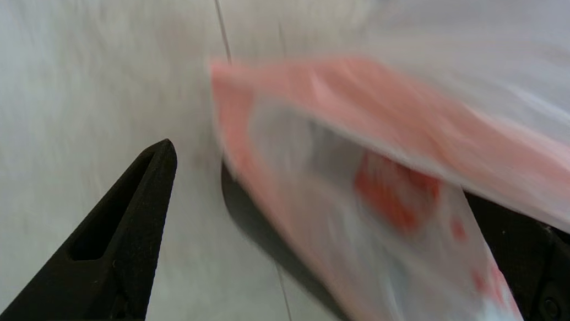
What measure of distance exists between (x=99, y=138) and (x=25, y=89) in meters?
0.066

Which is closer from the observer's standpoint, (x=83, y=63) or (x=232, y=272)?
(x=83, y=63)

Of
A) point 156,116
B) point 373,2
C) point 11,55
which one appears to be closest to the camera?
point 11,55

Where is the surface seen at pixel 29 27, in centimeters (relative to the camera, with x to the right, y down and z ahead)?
(-20.3, -10.5, 28.1)

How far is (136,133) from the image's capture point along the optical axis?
334mm

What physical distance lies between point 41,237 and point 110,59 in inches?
6.51

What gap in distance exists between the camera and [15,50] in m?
0.278

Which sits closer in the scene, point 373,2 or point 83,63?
point 83,63

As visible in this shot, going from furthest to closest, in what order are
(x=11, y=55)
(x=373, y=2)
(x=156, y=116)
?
(x=373, y=2) > (x=156, y=116) > (x=11, y=55)

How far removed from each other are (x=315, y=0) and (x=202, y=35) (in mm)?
147

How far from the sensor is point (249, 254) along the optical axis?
41.3 centimetres

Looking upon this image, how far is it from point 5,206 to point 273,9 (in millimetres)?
313

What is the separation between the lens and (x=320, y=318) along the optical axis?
483mm

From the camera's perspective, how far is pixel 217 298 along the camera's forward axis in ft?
1.308

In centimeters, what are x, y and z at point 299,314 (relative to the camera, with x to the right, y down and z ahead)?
(1.9, 20.0, 46.4)

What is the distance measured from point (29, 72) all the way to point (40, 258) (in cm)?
15.7

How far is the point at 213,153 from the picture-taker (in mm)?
376

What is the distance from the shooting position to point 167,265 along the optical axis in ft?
1.193

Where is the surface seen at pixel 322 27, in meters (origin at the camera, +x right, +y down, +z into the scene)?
(0.044, -0.158, 0.427)

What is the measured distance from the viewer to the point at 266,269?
429mm

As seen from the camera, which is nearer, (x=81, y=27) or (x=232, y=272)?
(x=81, y=27)

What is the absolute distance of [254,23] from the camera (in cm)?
38.0

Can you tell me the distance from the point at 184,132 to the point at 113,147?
0.067 meters
